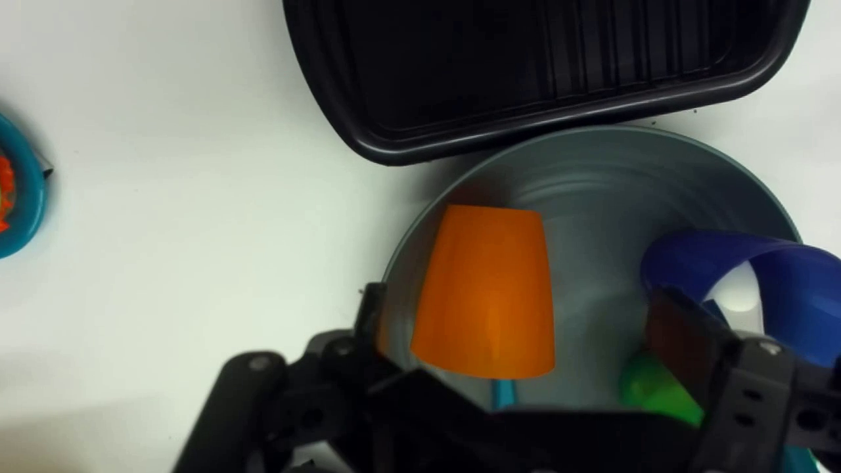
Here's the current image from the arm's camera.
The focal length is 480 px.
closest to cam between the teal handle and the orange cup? the orange cup
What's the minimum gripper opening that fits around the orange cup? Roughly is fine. 3 inches
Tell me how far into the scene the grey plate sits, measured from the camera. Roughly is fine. 11 inches
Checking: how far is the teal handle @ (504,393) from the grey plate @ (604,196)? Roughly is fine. 6 inches
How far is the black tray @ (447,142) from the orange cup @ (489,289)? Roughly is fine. 3 inches
